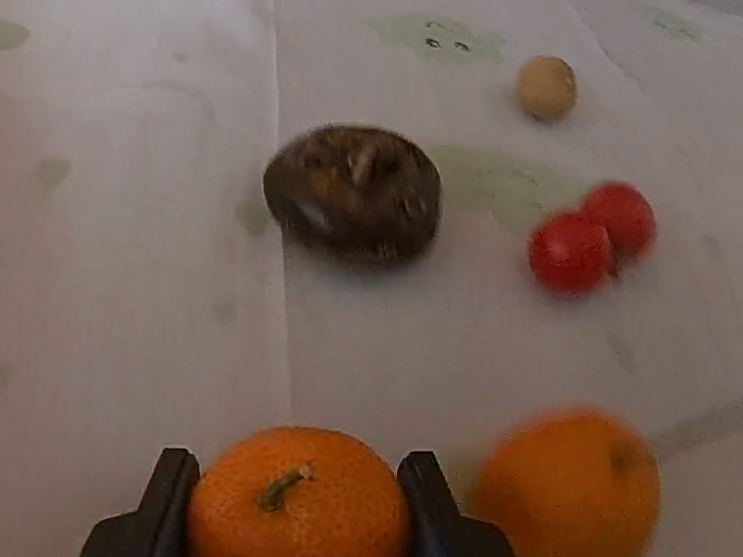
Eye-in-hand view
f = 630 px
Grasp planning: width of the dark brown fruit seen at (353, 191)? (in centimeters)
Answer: 4.9
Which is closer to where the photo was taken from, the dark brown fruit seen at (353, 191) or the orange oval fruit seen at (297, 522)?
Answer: orange oval fruit
